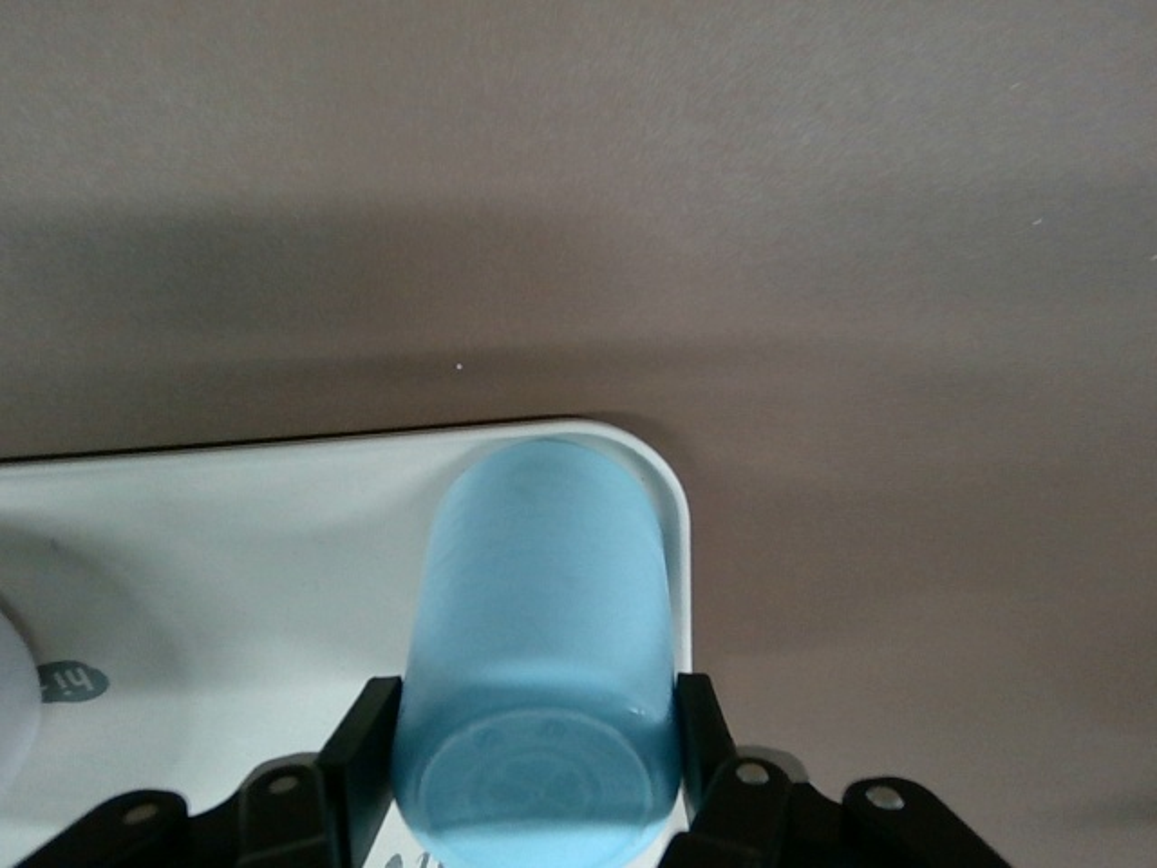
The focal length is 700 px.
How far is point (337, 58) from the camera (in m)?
0.171
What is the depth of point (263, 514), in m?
0.209
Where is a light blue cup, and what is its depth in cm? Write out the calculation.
Position in the image: (541, 613)
Edge pixels: (409, 652), (673, 652)
Apparent size = 673 − 409 = 264 px
Actual size ≈ 5.6 cm
Distance from the camera = focal length × actual size / apparent size = 700 × 5.6 / 264 = 14.8 cm
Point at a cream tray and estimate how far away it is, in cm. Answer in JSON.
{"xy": [217, 543], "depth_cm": 21.2}
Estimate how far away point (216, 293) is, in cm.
18.8
